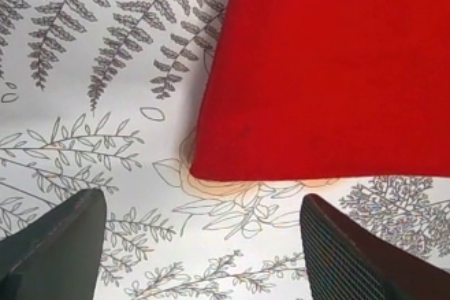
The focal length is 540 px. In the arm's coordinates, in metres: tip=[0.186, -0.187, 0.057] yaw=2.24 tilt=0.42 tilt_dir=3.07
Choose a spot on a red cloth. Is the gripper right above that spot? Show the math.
Red cloth: at (439, 15)
Where the gripper would land: (161, 125)
Offset right in the picture ≈ 0.091 m
Offset up in the picture ≈ 0.035 m
Picture right, in the arm's axes = (cos(yaw), sin(yaw)) = (cos(2.24), sin(2.24)) = (-0.620, 0.784)
Picture up, in the arm's axes = (-sin(yaw), cos(yaw)) = (-0.784, -0.620)
Move = offset right × picture right + offset up × picture up = 0.091 × (-0.620, 0.784) + 0.035 × (-0.784, -0.620) = (-0.084, 0.050) m
New position = tip + move = (0.186, -0.187) + (-0.084, 0.050) = (0.102, -0.137) m
Length of the move = √((-0.084)² + 0.050²) = 0.098 m
Lined up (within 0.02 m)? 0.098 ≥ 0.02, so no
